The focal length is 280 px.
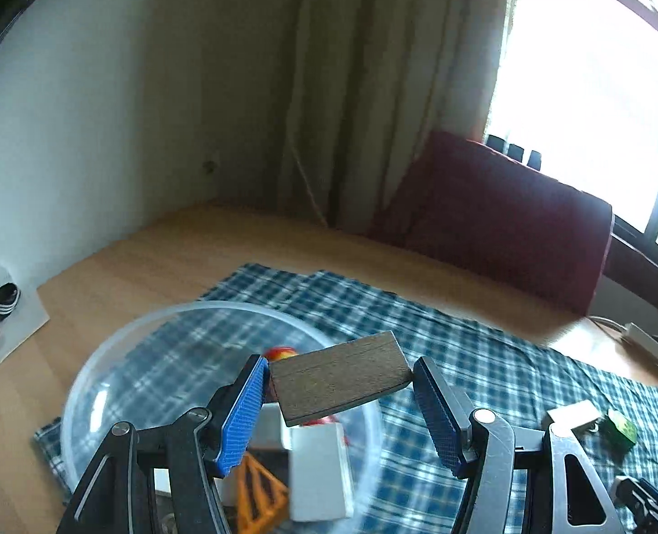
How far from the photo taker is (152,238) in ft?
1.334

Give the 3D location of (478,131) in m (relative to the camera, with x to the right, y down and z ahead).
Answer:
(0.312, -0.294, 0.482)

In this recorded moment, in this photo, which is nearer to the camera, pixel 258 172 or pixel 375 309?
pixel 375 309

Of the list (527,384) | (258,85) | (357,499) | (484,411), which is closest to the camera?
(484,411)

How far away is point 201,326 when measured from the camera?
0.831 feet

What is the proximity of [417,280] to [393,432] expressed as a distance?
259 millimetres

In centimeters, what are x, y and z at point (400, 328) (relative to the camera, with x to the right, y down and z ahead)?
(7.8, 6.7, 29.3)

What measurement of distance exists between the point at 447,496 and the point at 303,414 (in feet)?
0.464

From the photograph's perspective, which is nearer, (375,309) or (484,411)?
(484,411)

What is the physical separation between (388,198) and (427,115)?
215mm

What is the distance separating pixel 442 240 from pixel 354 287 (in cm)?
28.1

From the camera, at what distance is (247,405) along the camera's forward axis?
0.280 ft

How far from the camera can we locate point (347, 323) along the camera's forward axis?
0.949 feet

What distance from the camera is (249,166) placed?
2.165 ft

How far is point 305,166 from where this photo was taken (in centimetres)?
68.2

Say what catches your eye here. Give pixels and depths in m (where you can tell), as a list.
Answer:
- blue plaid cloth (497, 379): 0.234 m
- clear plastic bowl (111, 355)
- white block (319, 471): 0.115 m

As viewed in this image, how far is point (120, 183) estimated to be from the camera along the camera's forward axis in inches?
14.78

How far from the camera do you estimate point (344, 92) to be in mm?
586
